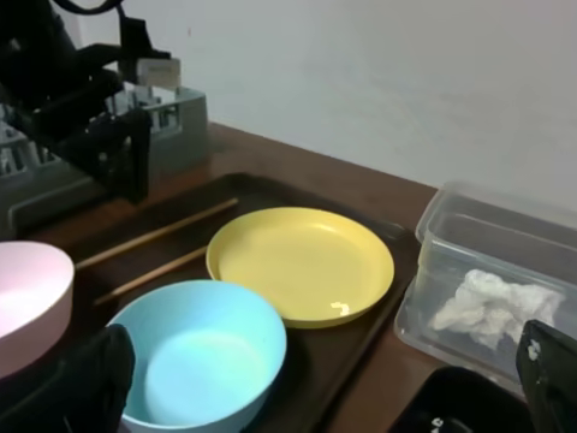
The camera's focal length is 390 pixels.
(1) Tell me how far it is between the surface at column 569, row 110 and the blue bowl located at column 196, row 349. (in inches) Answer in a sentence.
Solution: The surface at column 569, row 110 and the blue bowl located at column 196, row 349 are 19.9 inches apart.
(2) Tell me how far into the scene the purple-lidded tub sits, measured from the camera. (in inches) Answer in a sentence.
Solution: I don't see the purple-lidded tub anywhere in the frame.
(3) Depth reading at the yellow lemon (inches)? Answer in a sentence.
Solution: I don't see a yellow lemon.
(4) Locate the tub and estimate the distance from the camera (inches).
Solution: column 561, row 241, 13.0 inches
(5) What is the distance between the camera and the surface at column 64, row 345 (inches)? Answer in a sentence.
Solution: In this image, the depth of the surface at column 64, row 345 is roughly 12.0 inches.
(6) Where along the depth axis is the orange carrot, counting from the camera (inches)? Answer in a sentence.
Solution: I don't see the orange carrot anywhere in the frame.
